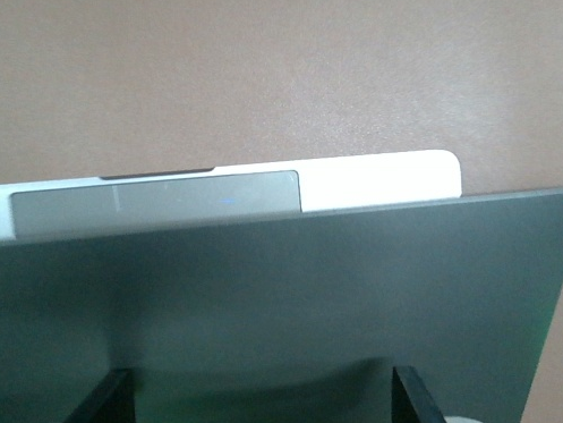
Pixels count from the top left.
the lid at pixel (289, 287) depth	158 mm.
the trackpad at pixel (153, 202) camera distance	213 mm.
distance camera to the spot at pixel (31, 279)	145 mm.
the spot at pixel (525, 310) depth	178 mm.
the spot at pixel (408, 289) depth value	166 mm.
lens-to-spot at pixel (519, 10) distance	234 mm.
